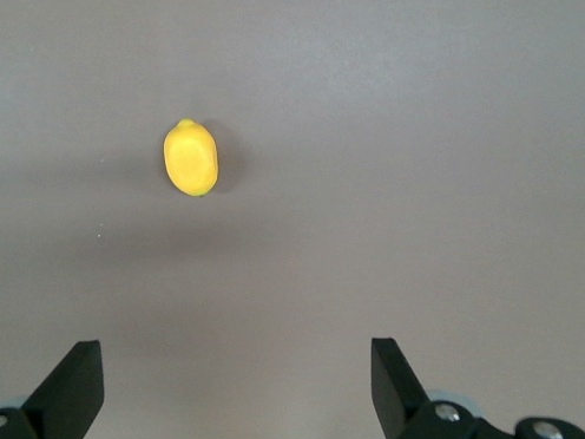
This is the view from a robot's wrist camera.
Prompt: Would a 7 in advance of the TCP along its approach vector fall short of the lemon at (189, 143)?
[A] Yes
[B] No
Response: A

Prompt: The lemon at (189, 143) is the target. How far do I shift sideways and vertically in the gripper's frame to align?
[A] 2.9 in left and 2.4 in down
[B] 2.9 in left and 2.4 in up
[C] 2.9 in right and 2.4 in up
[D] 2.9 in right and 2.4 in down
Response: B

